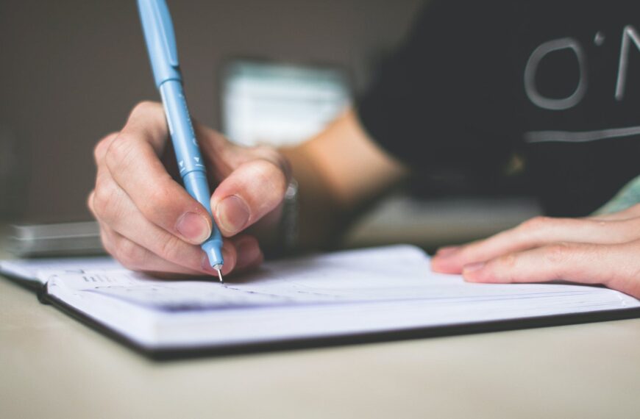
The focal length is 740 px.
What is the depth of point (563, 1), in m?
0.470
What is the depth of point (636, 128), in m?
0.411
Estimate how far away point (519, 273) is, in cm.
30.8
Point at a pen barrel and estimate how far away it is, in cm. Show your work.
Location: (189, 159)
Edge pixels: (167, 80), (218, 264)
Size in the image = sqrt((218 - 167)^2 + (264 - 80)^2) = 191 px
Real size: about 8.2 cm
Distance from the camera = focal length * real size / size in the image = 740 * 8.2 / 191 = 31.8 cm
